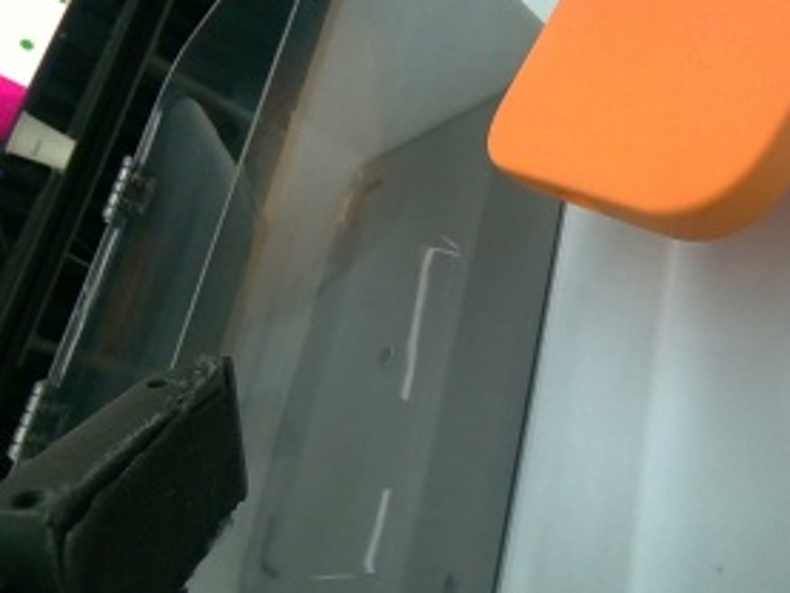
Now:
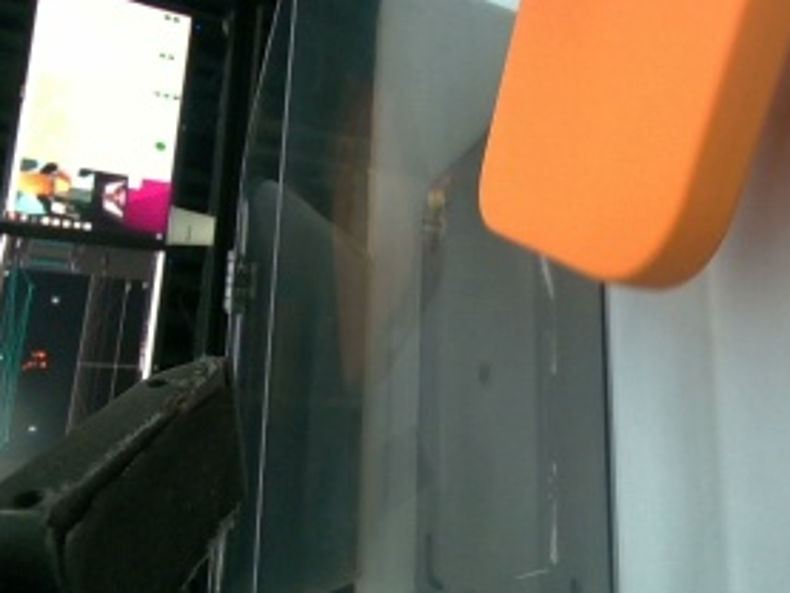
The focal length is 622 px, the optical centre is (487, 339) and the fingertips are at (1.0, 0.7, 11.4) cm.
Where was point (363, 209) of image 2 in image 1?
[272, 163]
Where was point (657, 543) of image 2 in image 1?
[555, 544]
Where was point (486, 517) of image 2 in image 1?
[353, 502]
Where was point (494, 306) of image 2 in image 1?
[413, 292]
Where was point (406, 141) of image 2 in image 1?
[354, 105]
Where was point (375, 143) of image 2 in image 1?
[311, 91]
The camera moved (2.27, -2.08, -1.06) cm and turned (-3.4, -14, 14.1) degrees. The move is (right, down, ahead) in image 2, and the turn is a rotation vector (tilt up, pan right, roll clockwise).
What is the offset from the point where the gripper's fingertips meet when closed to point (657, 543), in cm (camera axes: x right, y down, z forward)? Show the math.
Match in image 1: (555, 544)
Lens distortion: small
Without the rotation = (555, 544) rotated by (3.4, 14, -14.1) degrees = (760, 474)
Parallax in x = 760 - 657 = 103 px
Pixels from centre = 760 - 487 = 273 px
Depth = (focal length × move right - pixels from centre × move ahead) / parallax = (622 × 2.27 - 273 × (-1.06)) / 103 = (1411.94 - (-289.38)) / 103 = 1701.32 / 103 = 16.5 cm
Right of the camera = (x - centre x) × depth / focal length = (657 - 487) × 16.5 / 622 = 4.5 cm
Down from the camera = (y - centre y) × depth / focal length = (543 - 339) × 16.5 / 622 = 5.4 cm
Offset = (right, down, depth) - fingertips = (4.5, 5.4, 16.5) - (1.0, 0.7, 11.4) = (3.5, 4.7, 5.1) cm
Between the fingers? no
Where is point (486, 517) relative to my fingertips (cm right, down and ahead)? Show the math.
Match in image 1: (353, 502)
Lens distortion: small
Without the rotation = (353, 502) rotated by (3.4, 14, -14.1) degrees = (544, 470)
Parallax in x = 544 - 486 = 58 px
Pixels from centre = 544 - 487 = 57 px
Depth = (focal length × move right - pixels from centre × move ahead) / parallax = (622 × 2.27 - 57 × (-1.06)) / 58 = (1411.94 - (-60.42)) / 58 = 1472.36 / 58 = 25.4 cm
Right of the camera = (x - centre x) × depth / focal length = (486 - 487) × 25.4 / 622 = 0.0 cm
Down from the camera = (y - centre y) × depth / focal length = (517 - 339) × 25.4 / 622 = 7.3 cm
Offset = (right, down, depth) - fingertips = (0.0, 7.3, 25.4) - (1.0, 0.7, 11.4) = (-1.0, 6.6, 14.0) cm
Between the fingers? no
